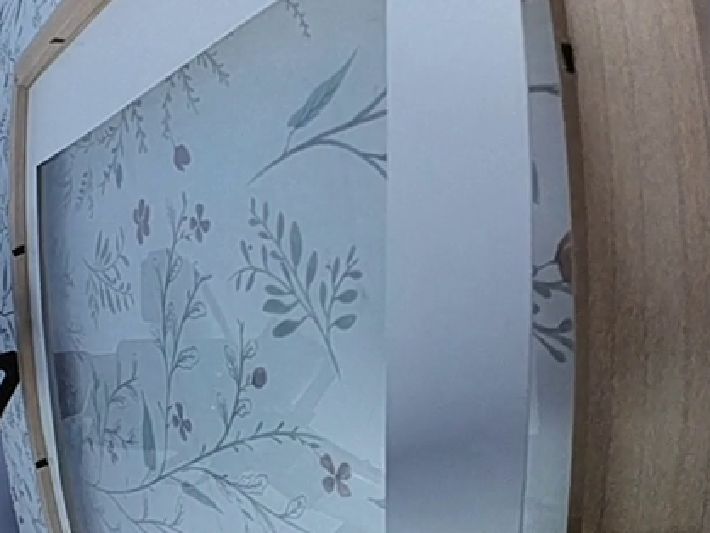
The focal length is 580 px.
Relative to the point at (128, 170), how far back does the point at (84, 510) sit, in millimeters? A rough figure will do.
71 mm

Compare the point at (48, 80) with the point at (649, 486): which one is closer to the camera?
the point at (649, 486)

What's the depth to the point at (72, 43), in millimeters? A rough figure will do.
240 mm

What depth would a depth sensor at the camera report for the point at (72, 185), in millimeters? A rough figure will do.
275 mm

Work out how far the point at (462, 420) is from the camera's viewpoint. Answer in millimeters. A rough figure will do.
80 mm

